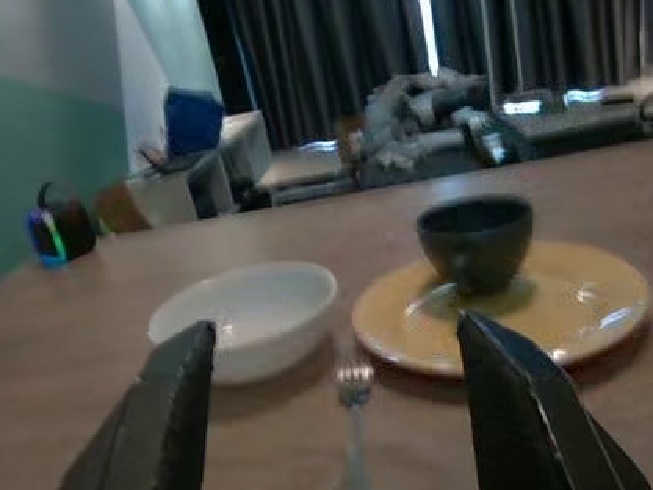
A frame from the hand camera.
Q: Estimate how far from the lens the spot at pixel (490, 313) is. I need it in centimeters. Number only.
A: 53.0
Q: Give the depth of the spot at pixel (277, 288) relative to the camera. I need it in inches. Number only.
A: 23.3
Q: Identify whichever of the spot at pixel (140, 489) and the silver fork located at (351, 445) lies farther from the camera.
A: silver fork located at (351, 445)
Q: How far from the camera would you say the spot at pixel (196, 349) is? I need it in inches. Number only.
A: 3.8
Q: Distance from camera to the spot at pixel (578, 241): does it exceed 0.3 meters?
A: Yes.
